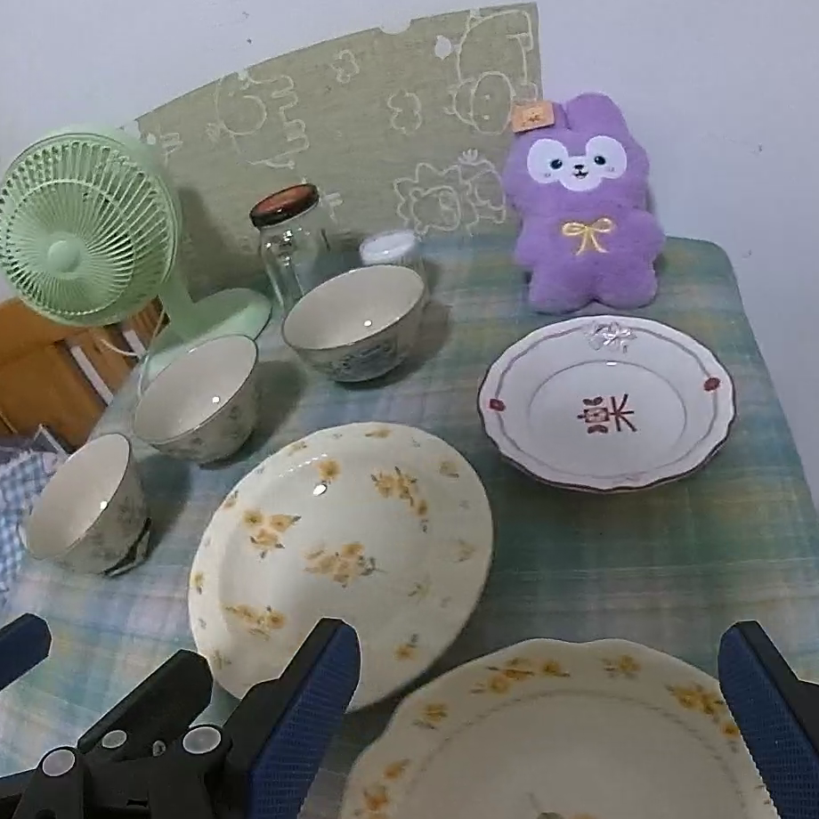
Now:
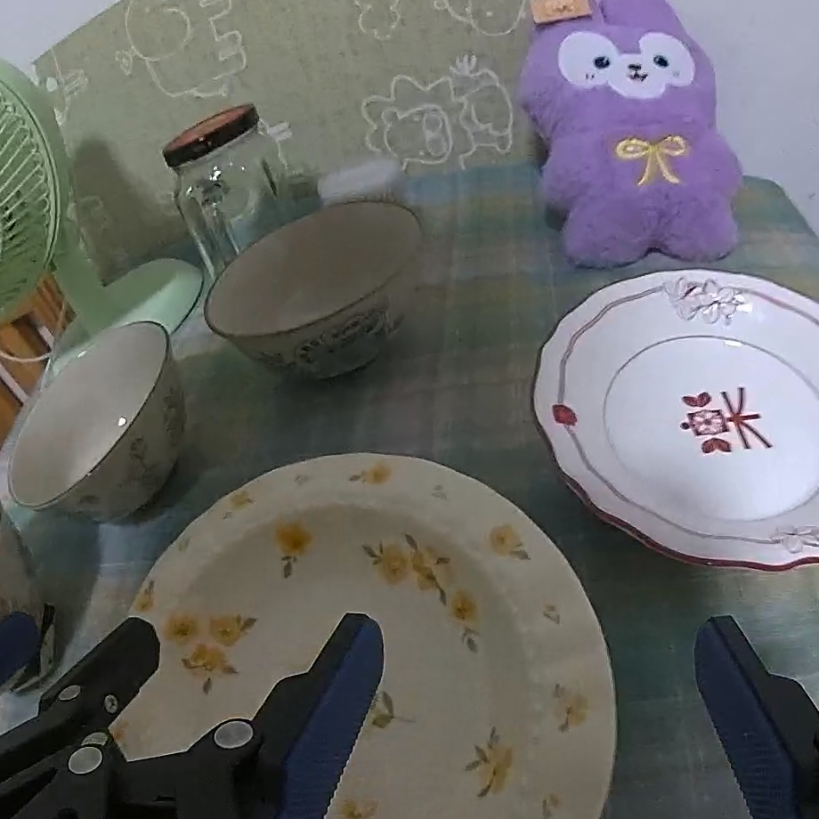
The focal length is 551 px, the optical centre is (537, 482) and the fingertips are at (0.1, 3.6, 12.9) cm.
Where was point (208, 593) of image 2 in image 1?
[272, 499]
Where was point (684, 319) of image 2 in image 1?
[593, 349]
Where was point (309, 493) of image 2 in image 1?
[341, 443]
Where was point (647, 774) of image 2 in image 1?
[515, 613]
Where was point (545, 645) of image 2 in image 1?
[458, 522]
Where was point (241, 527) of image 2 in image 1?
[298, 462]
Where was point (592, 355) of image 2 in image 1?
[524, 371]
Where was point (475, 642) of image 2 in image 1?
[426, 526]
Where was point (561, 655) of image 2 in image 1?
[466, 526]
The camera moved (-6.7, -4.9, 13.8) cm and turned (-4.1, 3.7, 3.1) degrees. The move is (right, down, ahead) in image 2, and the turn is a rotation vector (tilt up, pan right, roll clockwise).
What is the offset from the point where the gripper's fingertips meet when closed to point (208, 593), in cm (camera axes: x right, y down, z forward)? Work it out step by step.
Same point in image 1: (272, 499)
Lens distortion: too large to triangulate
Depth: about 19.7 cm
Right of the camera: about -13.8 cm
Down from the camera: about 4.7 cm
Offset = (right, down, depth) - fingertips = (-13.8, 4.7, 19.7) - (0.1, 3.6, 12.9) = (-13.9, 1.1, 6.8) cm
Between the fingers? no
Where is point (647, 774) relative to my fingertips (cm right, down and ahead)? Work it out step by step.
Same point in image 1: (515, 613)
Lens distortion: too large to triangulate
Depth: about 17.1 cm
Right of the camera: about 3.9 cm
Down from the camera: about 10.3 cm
Offset = (right, down, depth) - fingertips = (3.9, 10.3, 17.1) - (0.1, 3.6, 12.9) = (3.8, 6.7, 4.2) cm
Between the fingers? no
